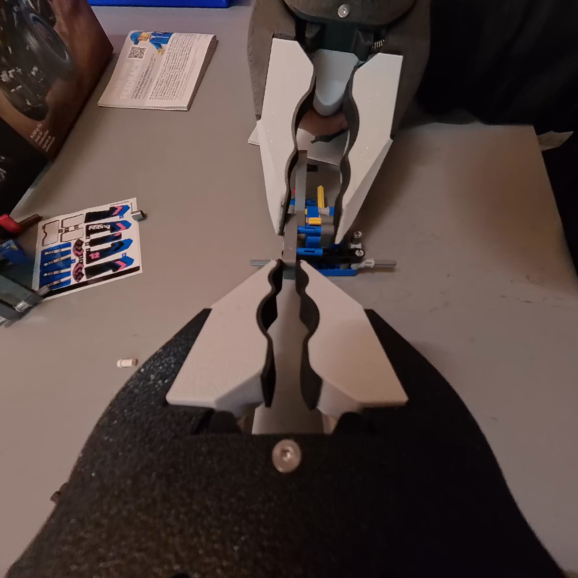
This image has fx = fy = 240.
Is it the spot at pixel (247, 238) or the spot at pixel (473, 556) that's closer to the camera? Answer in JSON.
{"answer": "spot at pixel (473, 556)"}
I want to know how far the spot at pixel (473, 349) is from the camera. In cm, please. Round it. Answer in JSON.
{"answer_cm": 16}
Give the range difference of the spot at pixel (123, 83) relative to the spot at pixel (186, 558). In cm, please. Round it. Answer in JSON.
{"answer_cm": 24}
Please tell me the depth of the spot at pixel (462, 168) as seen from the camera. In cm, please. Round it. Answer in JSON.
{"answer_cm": 22}
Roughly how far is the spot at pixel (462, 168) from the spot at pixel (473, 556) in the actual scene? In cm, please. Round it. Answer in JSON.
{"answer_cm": 26}
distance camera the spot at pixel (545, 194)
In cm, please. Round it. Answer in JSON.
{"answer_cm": 20}
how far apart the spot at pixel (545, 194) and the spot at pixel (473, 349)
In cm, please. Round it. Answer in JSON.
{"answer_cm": 16}
